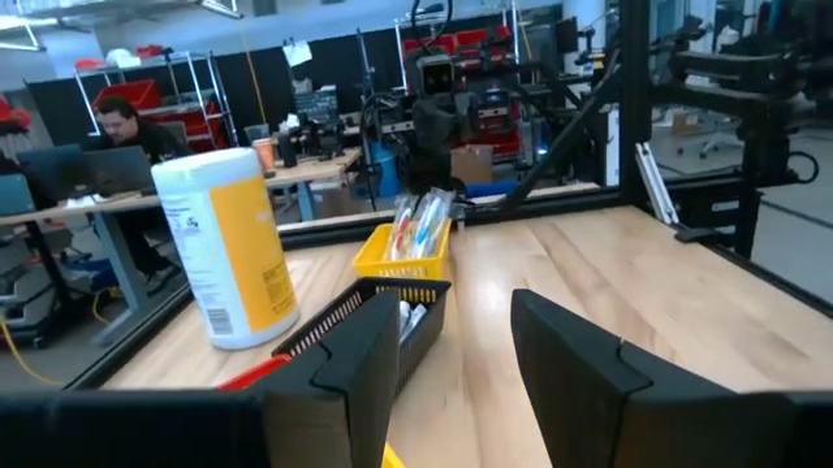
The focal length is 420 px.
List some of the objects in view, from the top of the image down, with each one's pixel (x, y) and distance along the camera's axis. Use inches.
red plastic object: [151, 50], 180.5 in
metal shelving rack: [185, 102], 185.7 in
orange paper cup: [264, 148], 89.2 in
laptop: [128, 169], 88.5 in
laptop: [63, 173], 87.4 in
cardboard box: [335, 202], 103.9 in
white and yellow canister: [216, 206], 16.6 in
yellow plastic basket: [368, 261], 22.0 in
black plastic basket: [431, 294], 17.7 in

